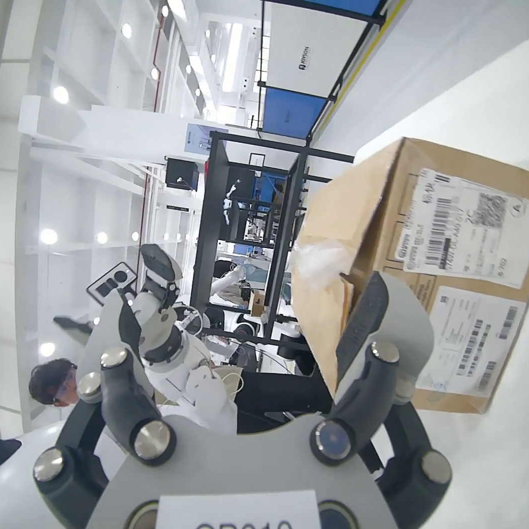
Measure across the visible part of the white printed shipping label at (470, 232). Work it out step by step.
Real span ≈ 8.0 cm
Endpoints: (457, 276), (484, 186)
Span in pixels = √((484 - 457)² + (276 - 186)²) = 94 px
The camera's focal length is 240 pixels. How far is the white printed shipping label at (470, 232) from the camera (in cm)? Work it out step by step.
Depth = focal length · real span / span in pixels = 240 · 8.0 / 94 = 20.4 cm
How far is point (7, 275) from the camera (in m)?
3.052
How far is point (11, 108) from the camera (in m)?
2.647
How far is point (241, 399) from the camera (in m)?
0.913
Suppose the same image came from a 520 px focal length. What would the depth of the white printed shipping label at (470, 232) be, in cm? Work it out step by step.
Depth = focal length · real span / span in pixels = 520 · 8.0 / 94 = 44.3 cm
